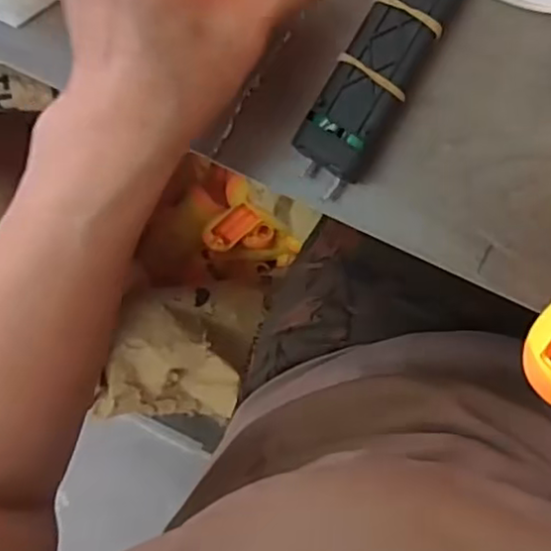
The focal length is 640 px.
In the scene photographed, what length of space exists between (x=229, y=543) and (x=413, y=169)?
0.179 metres

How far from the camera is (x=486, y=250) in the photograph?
285 mm

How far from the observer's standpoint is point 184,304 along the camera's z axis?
0.701m

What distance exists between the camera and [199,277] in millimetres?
886

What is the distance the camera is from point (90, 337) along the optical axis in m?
0.301

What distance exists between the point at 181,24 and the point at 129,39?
0.064ft

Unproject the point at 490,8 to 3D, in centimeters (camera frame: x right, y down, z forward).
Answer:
(9.9, -12.4, 27.8)

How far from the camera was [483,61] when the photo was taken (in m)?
0.283

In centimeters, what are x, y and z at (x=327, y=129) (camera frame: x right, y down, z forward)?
(2.4, -6.5, 28.1)

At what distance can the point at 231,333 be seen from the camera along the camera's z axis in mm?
724

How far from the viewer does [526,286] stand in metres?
0.278

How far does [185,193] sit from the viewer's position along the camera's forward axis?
2.867 feet

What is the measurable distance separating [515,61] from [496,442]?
0.581ft

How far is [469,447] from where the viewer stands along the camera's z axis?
0.280 metres

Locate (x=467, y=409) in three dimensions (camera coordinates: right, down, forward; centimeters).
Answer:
(9.2, 6.4, 29.7)
